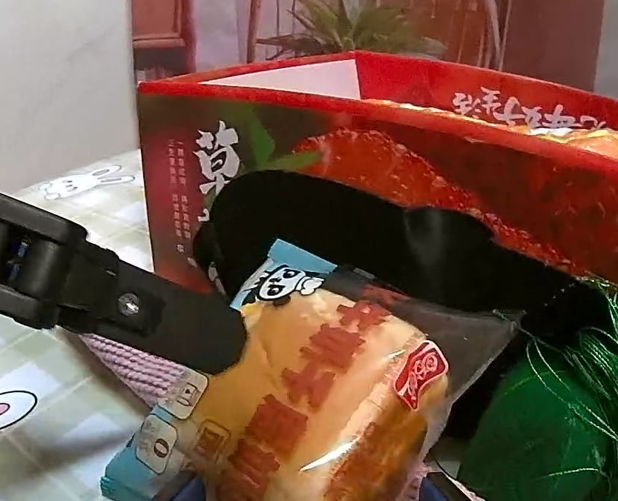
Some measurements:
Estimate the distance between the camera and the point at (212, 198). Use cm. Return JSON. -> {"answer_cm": 28.1}
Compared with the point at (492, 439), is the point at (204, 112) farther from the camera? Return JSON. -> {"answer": true}
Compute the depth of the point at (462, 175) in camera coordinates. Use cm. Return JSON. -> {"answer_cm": 19.9}
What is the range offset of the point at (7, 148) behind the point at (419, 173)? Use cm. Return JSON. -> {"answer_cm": 92.3}
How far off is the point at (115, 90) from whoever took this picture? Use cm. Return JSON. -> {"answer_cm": 120.2}
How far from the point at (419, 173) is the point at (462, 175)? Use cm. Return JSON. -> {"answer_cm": 1.8}
